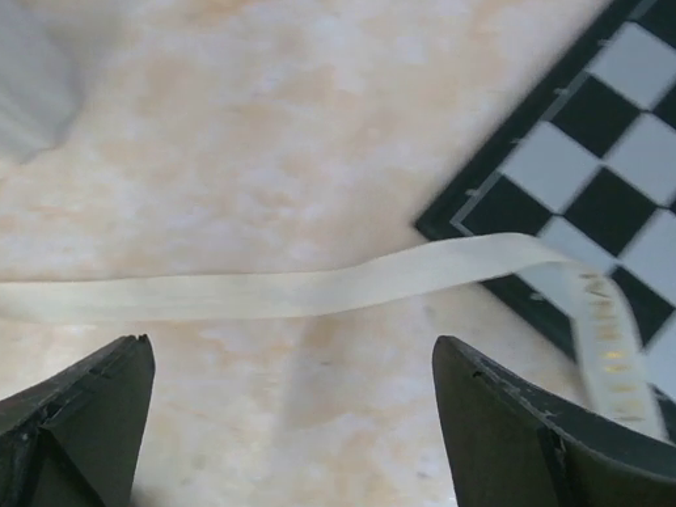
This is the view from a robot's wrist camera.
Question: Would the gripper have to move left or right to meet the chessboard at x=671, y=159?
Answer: right

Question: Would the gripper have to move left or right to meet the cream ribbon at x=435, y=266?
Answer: right

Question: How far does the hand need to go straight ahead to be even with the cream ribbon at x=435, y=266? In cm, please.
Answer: 11.5 centimetres

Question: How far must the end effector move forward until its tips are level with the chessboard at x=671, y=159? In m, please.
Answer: 0.140 metres

